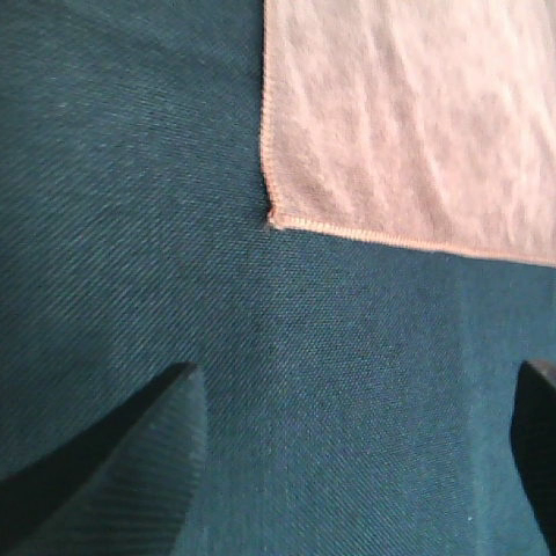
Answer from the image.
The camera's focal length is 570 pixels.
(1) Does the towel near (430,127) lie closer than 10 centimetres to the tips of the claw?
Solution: no
